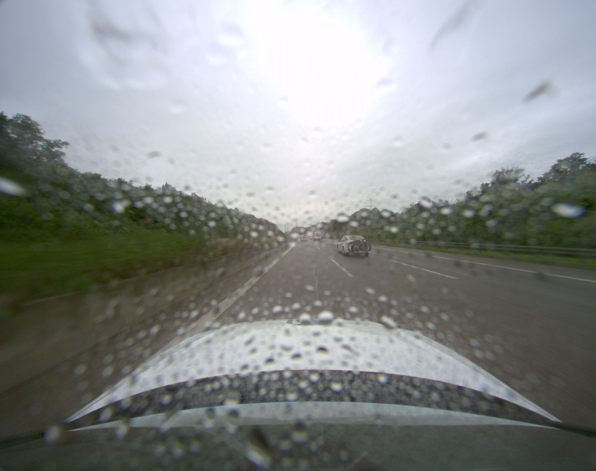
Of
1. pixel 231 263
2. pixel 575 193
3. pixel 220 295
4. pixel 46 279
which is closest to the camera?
pixel 46 279

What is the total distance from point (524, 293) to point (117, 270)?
9.27 meters

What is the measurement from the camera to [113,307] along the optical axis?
3.58 m

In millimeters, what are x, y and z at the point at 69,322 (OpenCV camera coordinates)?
(-3077, 1152, 2951)

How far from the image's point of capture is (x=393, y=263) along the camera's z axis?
12.5 meters

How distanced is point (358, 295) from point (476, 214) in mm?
22585

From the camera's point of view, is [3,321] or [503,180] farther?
[503,180]

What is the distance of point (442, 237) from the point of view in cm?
2758

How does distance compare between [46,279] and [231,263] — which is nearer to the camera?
[46,279]

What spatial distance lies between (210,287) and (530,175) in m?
82.3

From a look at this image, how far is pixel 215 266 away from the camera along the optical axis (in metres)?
7.68

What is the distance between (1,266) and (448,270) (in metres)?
12.4

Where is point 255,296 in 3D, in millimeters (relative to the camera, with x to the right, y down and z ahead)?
(-1244, 1642, 5955)

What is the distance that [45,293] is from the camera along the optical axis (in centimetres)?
282

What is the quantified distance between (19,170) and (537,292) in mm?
60744

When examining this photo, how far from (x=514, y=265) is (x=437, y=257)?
431 centimetres

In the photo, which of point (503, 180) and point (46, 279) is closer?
point (46, 279)

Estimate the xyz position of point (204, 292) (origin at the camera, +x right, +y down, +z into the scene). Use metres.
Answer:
(-2.69, 1.60, 6.16)

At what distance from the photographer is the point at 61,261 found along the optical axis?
3.16 metres

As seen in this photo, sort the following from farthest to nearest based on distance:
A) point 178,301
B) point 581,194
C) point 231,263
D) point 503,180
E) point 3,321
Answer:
1. point 503,180
2. point 581,194
3. point 231,263
4. point 178,301
5. point 3,321

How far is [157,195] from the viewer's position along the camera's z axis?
71.4m

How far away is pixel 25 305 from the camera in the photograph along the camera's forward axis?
8.46ft

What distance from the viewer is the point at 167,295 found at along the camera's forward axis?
4.95 metres
